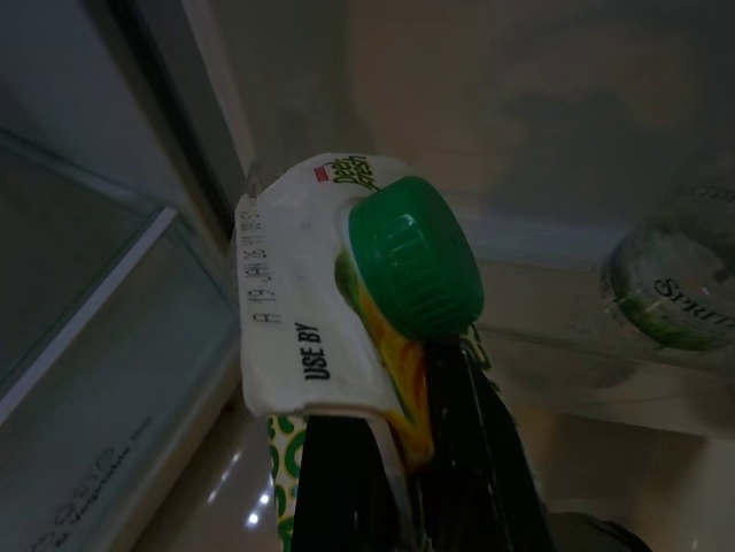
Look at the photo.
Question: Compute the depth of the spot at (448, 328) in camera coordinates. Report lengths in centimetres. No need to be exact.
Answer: Its depth is about 7 cm.

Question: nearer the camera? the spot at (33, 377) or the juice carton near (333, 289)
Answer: The juice carton near (333, 289) is nearer the lens.

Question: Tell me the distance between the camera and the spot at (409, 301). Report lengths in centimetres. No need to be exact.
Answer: Maybe 7 cm.

